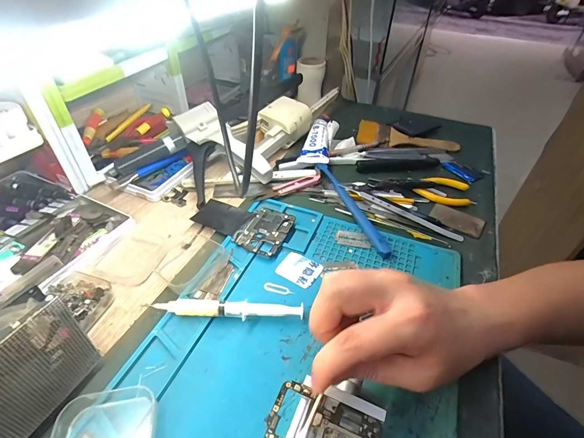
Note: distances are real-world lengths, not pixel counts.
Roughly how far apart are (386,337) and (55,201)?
394 millimetres

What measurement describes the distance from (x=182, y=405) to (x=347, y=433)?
0.397 ft

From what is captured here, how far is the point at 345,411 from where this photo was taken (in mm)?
214

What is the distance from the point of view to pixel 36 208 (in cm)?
37.3

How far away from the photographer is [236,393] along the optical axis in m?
0.251

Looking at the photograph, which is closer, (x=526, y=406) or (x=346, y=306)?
(x=346, y=306)

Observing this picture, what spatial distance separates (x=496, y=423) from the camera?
0.239m

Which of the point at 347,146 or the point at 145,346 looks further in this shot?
the point at 347,146

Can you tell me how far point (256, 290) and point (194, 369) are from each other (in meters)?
0.087

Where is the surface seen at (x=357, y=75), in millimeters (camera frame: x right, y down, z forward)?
(225, -488, 1108)

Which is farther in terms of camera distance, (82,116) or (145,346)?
(82,116)

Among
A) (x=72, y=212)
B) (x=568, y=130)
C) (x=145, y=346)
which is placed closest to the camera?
(x=145, y=346)

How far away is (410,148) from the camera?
52.0cm

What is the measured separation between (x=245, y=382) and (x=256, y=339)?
0.116 ft

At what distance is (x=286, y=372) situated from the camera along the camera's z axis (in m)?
0.261

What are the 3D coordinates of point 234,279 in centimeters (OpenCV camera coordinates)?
(-5.8, 6.0, 32.4)

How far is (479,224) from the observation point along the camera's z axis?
0.392m

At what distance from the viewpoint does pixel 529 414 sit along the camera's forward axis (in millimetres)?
464

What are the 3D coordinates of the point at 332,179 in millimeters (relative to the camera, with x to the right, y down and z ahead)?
(54, -54, 438)

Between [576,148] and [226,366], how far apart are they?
1.063 metres

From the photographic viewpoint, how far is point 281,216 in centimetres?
38.9

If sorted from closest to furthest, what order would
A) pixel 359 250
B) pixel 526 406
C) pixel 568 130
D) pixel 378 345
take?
1. pixel 378 345
2. pixel 359 250
3. pixel 526 406
4. pixel 568 130

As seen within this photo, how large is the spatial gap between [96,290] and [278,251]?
18.3cm
